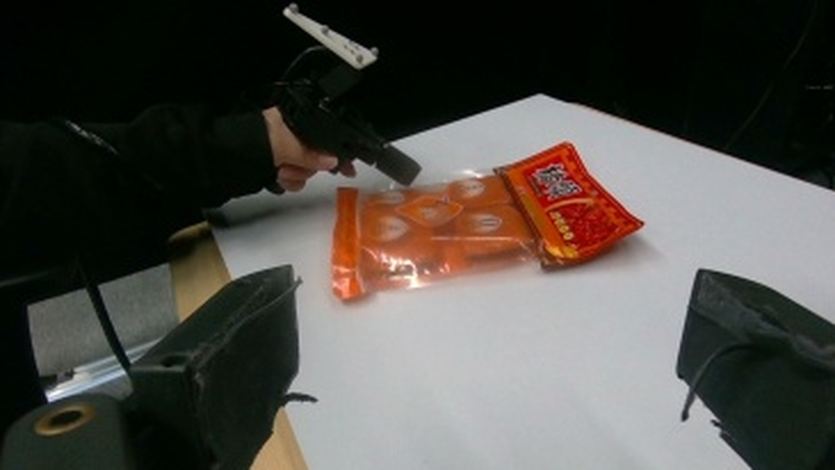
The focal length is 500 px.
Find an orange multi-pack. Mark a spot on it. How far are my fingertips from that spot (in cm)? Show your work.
Where the fingertips would meet: at (478, 311), depth ≈ 11.2 cm
Orange multi-pack: at (420, 233), depth ≈ 41.9 cm
Ahead = object depth - fingertip depth = 41.9 - 11.2 = 30.7 cm
Right of the fingertips ≈ -2.3 cm
Down from the fingertips ≈ -4.3 cm
Distance = √(ahead² + right² + down²) = √(30.7² + (-2.3)² + (-4.3)²) = 31.1 cm
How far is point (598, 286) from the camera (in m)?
0.378
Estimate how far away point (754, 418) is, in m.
0.077
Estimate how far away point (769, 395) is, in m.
0.073
